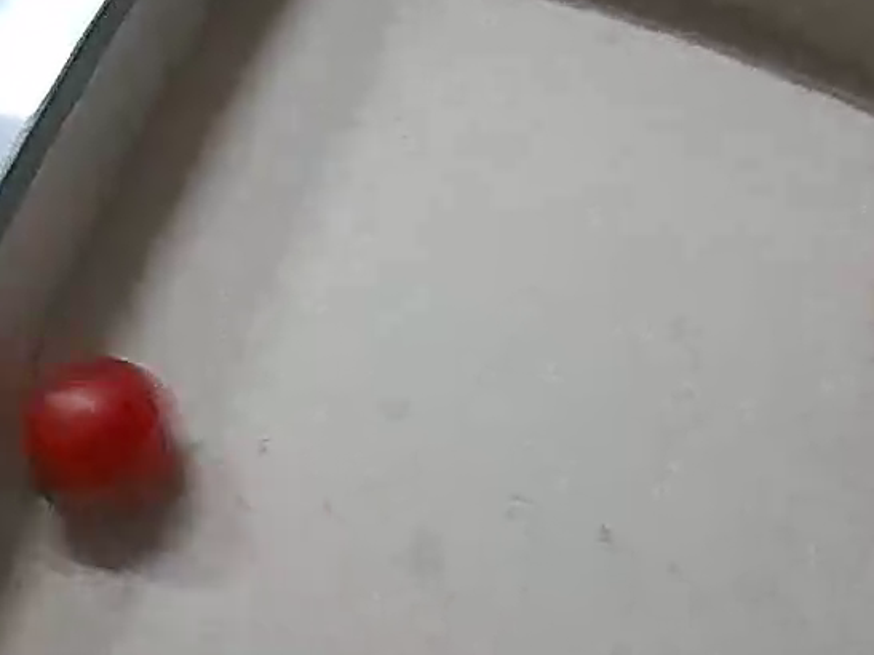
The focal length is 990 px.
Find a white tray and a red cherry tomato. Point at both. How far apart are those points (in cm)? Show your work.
White tray: pixel (491, 158), depth ≈ 16.6 cm
Red cherry tomato: pixel (91, 417), depth ≈ 14.0 cm
Difference in the image plane ≈ 7.8 cm
Depth difference = 16.6 - 14.0 = 2.6 cm
Distance = √(difference in the image plane² + depth difference²) = √(7.8² + 2.6²) = 8.2 cm
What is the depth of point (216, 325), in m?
0.160
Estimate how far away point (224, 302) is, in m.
0.161
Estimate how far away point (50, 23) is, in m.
0.182
